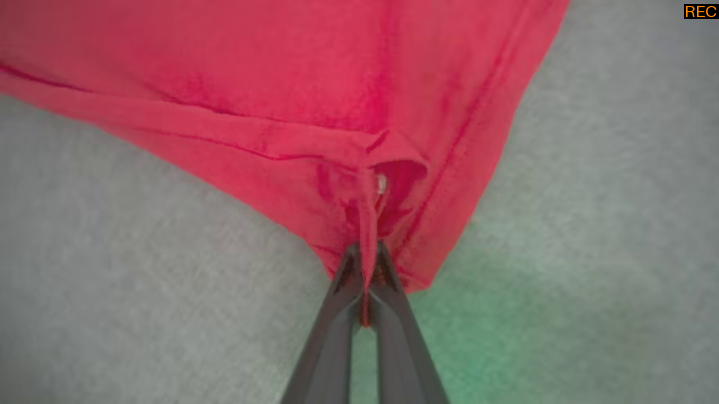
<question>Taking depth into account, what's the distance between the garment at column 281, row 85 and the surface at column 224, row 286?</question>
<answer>8.4 centimetres or so.</answer>
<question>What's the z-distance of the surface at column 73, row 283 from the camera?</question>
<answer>11.3 centimetres or so.</answer>
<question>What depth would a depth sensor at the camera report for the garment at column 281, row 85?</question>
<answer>The depth is 11.2 centimetres.</answer>
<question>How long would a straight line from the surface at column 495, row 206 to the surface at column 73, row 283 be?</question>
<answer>Best guess: 18.0 centimetres.</answer>
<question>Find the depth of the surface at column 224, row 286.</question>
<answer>About 10.9 centimetres.</answer>
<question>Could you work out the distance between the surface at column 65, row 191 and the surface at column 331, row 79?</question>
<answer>roughly 12.5 centimetres</answer>
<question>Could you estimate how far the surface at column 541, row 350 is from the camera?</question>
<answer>The surface at column 541, row 350 sits about 10.5 centimetres away.</answer>
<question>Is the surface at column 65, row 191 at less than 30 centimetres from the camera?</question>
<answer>Yes</answer>
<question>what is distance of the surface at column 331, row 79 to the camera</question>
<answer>Roughly 11.2 centimetres from the viewpoint.</answer>
